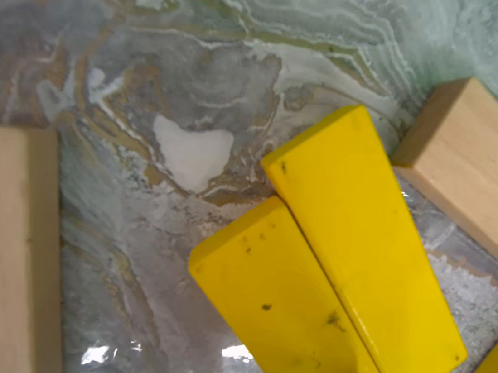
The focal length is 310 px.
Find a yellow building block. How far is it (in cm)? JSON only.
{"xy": [329, 169], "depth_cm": 8.0}
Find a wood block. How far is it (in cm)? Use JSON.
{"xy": [465, 156], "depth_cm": 8.9}
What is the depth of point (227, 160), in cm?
8.8
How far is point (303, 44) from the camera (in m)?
0.086
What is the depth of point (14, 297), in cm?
7.0
